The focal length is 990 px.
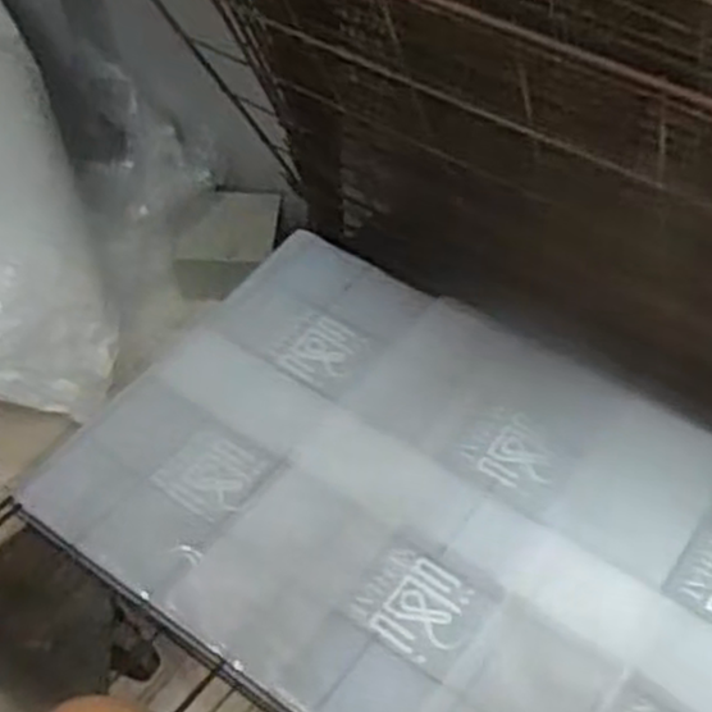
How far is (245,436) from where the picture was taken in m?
1.076

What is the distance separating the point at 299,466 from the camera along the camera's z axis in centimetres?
106.1

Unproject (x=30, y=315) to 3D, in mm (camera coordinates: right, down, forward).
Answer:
(-396, -50, 1214)

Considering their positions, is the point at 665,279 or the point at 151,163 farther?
the point at 151,163

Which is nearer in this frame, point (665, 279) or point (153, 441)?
point (665, 279)

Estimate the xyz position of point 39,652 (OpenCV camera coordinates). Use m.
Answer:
(-0.308, 0.288, 0.977)

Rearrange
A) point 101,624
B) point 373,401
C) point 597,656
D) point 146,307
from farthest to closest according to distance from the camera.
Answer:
point 146,307
point 373,401
point 101,624
point 597,656

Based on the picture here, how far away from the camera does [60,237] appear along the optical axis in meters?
1.233

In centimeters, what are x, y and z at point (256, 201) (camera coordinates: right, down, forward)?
(-15.2, -23.7, 151.9)

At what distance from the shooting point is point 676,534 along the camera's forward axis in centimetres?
100.9

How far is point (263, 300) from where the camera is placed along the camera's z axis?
120.8 centimetres

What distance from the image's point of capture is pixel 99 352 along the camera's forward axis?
1.324 meters

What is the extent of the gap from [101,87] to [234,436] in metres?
0.692

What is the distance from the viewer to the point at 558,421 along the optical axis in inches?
43.68

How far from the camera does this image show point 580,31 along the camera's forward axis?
0.672 meters

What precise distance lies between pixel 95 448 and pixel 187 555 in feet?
0.535

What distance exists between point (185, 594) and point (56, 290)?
0.457 m

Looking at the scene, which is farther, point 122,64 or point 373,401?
point 122,64

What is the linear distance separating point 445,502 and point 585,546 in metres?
0.150

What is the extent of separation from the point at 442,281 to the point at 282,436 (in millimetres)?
304

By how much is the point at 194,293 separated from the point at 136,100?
0.957ft

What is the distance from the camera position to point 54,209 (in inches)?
48.37

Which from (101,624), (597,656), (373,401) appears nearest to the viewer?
(597,656)
